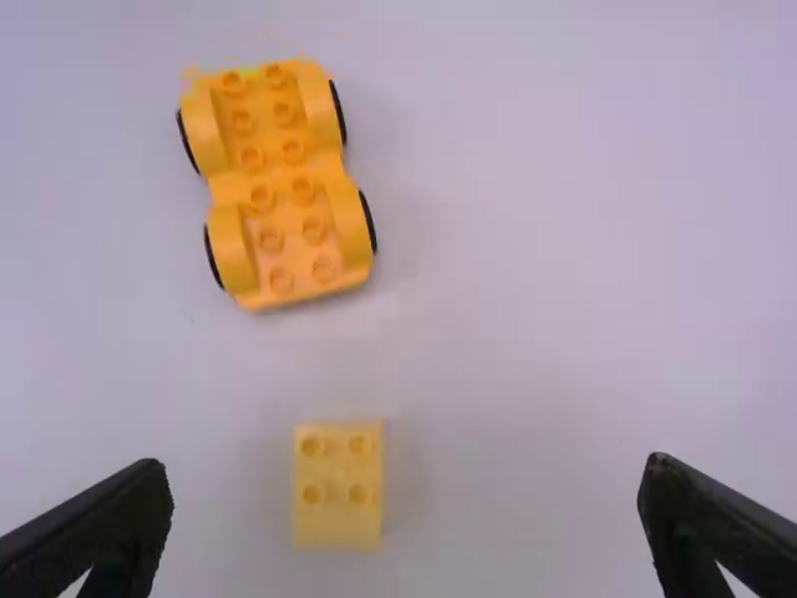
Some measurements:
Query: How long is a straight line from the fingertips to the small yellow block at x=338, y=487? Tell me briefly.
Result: The small yellow block at x=338, y=487 is located 8 centimeters from the end effector's fingertips.
